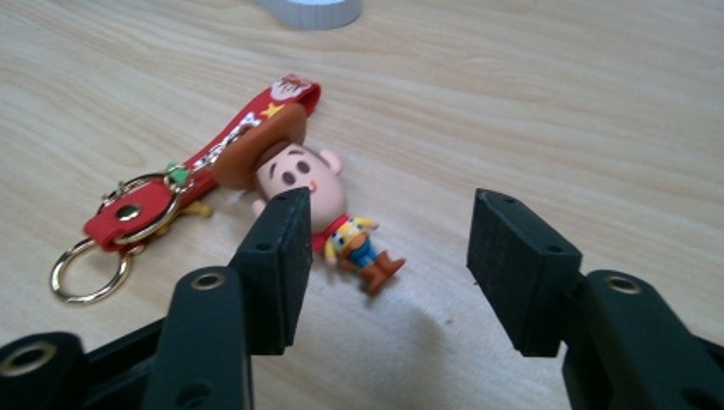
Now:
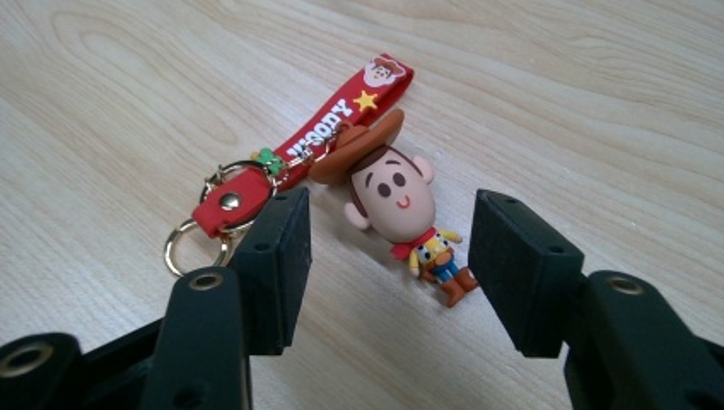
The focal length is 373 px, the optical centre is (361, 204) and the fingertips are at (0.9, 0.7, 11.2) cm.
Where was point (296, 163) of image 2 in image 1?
[199, 168]
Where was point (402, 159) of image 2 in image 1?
[306, 151]
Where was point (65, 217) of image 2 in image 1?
out of view
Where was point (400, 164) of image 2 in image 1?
[303, 154]
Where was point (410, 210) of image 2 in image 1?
[318, 195]
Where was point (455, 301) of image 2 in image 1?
[375, 287]
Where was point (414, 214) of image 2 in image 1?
[322, 199]
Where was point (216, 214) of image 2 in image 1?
[111, 226]
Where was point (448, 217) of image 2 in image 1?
[365, 211]
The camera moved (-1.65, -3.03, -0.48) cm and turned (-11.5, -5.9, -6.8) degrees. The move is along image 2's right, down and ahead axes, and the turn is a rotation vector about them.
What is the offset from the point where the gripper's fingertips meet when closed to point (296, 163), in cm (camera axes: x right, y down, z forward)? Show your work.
Same point in image 1: (199, 168)
Lens distortion: small
Without the rotation = (199, 168) rotated by (11.5, 5.9, 6.8) degrees = (247, 76)
Shift in y = 76 - 163 = -87 px
Pixels from centre = 76 - 204 = -128 px
Depth = (focal length * move down - pixels from centre * move ahead) / shift = (373 * (-3.03) - (-128) * (-0.48)) / (-87) = (-1130.19 - 61.44) / (-87) = -1191.63 / (-87) = 13.7 cm
Right of the camera = (x - centre x) * depth / focal length = (296 - 361) * 13.7 / 373 = -2.4 cm
Down from the camera = (y - centre y) * depth / focal length = (163 - 204) * 13.7 / 373 = -1.5 cm
From the fingertips = (right, down, depth) - fingertips = (-2.4, -1.5, 13.7) - (0.9, 0.7, 11.2) = (-3.3, -2.2, 2.5) cm
Between the fingers? no
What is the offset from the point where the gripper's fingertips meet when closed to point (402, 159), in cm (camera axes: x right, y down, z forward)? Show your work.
Same point in image 1: (306, 151)
Lens distortion: small
Without the rotation = (306, 151) rotated by (11.5, 5.9, 6.8) degrees = (354, 68)
Shift in y = 68 - 159 = -91 px
Pixels from centre = 68 - 204 = -136 px
Depth = (focal length * move down - pixels from centre * move ahead) / shift = (373 * (-3.03) - (-136) * (-0.48)) / (-91) = (-1130.19 - 65.28) / (-91) = -1195.47 / (-91) = 13.1 cm
Right of the camera = (x - centre x) * depth / focal length = (402 - 361) * 13.1 / 373 = 1.4 cm
Down from the camera = (y - centre y) * depth / focal length = (159 - 204) * 13.1 / 373 = -1.6 cm
From the fingertips = (right, down, depth) - fingertips = (1.4, -1.6, 13.1) - (0.9, 0.7, 11.2) = (0.5, -2.3, 1.9) cm
Between the fingers? no
